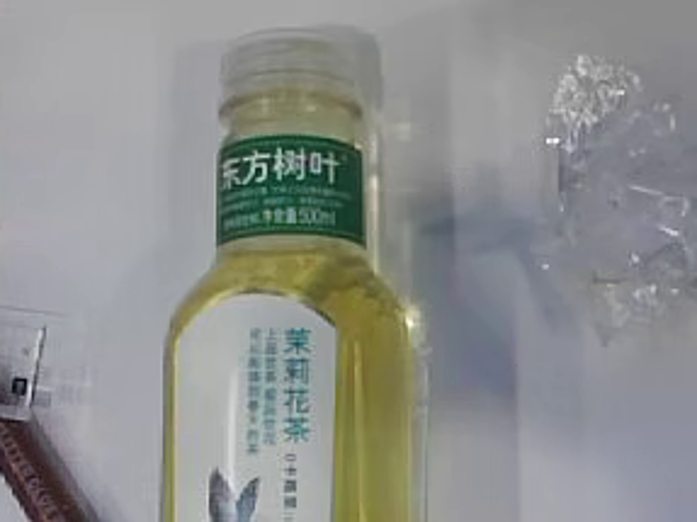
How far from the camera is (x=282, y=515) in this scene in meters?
0.281

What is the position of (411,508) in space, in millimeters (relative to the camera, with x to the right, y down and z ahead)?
(17, 65, 310)

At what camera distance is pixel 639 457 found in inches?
12.74

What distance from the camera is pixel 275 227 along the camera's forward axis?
310 mm

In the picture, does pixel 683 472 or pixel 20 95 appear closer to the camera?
pixel 683 472

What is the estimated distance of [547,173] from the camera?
0.347m

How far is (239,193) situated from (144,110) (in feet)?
0.270

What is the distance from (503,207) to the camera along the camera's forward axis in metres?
0.349

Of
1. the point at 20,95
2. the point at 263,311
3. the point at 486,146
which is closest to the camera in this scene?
the point at 263,311

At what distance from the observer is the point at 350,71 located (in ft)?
1.084

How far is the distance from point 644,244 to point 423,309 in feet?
0.221

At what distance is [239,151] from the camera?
0.319 metres

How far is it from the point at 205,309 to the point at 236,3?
12.6cm

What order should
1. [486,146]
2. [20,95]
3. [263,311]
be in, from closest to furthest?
[263,311] → [486,146] → [20,95]

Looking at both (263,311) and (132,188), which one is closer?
(263,311)

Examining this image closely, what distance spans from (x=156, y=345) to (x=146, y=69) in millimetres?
90

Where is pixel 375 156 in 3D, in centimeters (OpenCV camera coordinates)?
(0.8, -3.1, 36.2)

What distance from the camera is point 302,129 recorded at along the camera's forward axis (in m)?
0.317

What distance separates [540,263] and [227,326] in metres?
0.098

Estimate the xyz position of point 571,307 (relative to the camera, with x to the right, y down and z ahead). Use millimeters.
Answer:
(63, 13, 338)

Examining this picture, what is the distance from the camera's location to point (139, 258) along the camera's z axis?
1.223ft

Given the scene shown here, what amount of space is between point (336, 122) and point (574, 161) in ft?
0.209
